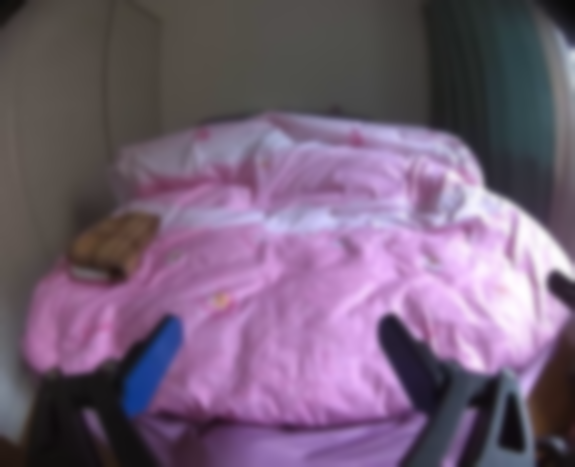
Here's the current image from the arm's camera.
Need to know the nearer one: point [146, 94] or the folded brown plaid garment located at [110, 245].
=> Pretty sure it's the folded brown plaid garment located at [110, 245].
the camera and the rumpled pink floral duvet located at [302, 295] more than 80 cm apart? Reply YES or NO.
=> NO.
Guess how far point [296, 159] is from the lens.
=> About 76.4 cm from the camera.
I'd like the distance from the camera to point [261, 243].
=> 52.9 cm or so.
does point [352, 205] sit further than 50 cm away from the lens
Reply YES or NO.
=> YES.
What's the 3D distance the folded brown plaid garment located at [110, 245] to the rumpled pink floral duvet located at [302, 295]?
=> I get 43.3 cm.
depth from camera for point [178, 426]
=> The camera is 22.9 cm from point [178, 426].
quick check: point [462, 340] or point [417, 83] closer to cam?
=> Should be point [462, 340].
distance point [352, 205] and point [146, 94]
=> The distance is about 224.2 cm.
